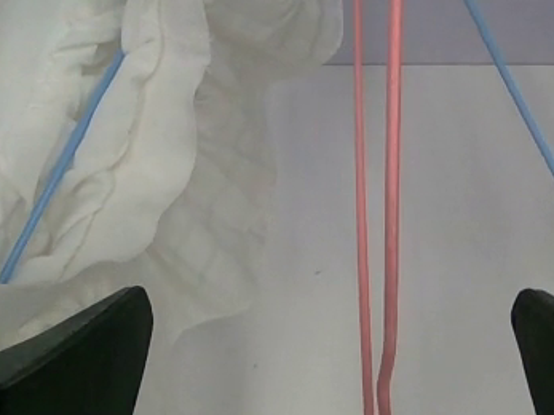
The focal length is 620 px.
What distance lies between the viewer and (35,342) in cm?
11.2

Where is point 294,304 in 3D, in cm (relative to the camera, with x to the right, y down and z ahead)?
(1.7, 9.2, 59.1)

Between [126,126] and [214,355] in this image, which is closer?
[126,126]

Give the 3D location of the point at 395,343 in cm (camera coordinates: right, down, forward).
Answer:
(10.9, 12.6, 56.3)

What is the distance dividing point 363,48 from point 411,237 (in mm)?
236

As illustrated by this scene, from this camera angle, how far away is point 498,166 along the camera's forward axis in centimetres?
66.4

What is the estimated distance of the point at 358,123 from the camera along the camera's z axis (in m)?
0.686

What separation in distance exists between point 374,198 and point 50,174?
1.423ft

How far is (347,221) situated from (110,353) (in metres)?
0.519

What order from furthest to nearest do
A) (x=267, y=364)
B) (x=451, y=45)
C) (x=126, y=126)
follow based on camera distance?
(x=451, y=45) > (x=267, y=364) > (x=126, y=126)

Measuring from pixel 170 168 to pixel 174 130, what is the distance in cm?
1.6

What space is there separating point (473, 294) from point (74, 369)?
20.98 inches

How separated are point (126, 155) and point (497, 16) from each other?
0.546 metres

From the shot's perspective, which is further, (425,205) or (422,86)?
(422,86)

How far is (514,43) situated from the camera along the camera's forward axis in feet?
2.322

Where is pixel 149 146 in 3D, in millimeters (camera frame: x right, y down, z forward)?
(-51, -25, 261)

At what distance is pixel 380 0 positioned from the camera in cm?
65.8

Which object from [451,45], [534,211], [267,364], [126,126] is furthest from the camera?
[451,45]

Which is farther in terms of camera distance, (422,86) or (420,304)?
(422,86)

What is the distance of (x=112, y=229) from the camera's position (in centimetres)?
25.4

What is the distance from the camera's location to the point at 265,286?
601 mm

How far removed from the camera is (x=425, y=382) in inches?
21.59

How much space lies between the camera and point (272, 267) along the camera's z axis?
61.1 cm
